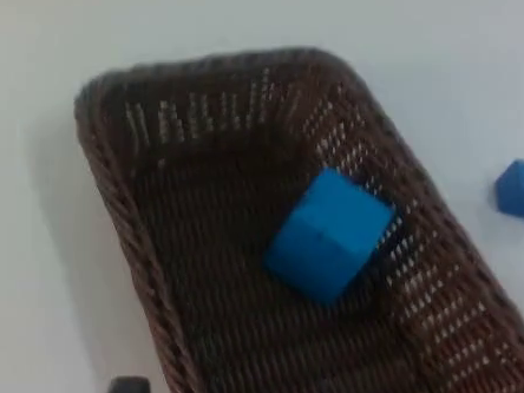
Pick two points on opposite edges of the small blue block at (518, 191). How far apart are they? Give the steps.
Actual size ≈ 4.2 cm
Edge pixels: (518, 159), (518, 217)
Size in the image = 217 - 159 = 58 px
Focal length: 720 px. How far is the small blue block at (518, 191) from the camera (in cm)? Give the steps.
Distance from the camera = focal length × actual size / size in the image = 720 × 4.2 / 58 = 52.1 cm
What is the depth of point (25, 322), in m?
0.415
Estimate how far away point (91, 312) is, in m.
0.427
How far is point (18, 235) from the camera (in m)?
0.448
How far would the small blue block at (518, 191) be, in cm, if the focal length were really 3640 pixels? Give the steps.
Distance from the camera = focal length × actual size / size in the image = 3640 × 4.2 / 58 = 263.6 cm
